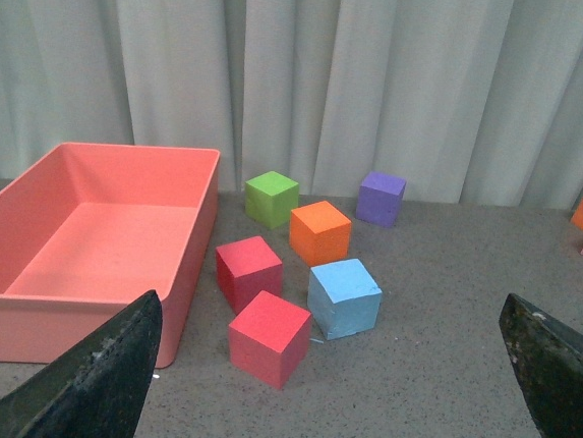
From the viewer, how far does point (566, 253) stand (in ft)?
2.042

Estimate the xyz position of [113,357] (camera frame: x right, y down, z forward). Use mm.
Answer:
(-33, 26, 74)

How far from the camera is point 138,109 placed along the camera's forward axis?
65.7 cm

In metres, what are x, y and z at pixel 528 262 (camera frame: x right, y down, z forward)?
(0.352, 0.064, 0.598)

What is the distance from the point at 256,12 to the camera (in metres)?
0.567

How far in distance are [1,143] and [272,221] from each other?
1.627ft

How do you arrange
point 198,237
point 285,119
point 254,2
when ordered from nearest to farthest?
point 198,237 → point 254,2 → point 285,119

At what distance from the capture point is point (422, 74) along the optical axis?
0.625 meters

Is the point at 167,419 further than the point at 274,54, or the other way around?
the point at 274,54

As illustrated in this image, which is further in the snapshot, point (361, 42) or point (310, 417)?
point (361, 42)

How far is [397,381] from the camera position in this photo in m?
0.408

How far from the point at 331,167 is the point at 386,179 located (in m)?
0.100

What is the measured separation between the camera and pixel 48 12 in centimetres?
57.3

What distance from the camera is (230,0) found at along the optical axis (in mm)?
593

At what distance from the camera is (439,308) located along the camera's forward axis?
19.80 inches

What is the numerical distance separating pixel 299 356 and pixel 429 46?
0.480 m

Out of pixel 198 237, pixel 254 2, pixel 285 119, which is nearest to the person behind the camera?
pixel 198 237

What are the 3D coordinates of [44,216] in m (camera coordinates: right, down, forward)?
(-0.344, -0.003, 0.561)

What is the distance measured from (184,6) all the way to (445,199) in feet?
1.717

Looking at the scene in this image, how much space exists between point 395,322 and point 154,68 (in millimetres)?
505

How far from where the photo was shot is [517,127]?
2.182 feet

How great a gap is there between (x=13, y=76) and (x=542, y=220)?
90.7 cm

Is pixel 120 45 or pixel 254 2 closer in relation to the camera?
pixel 254 2
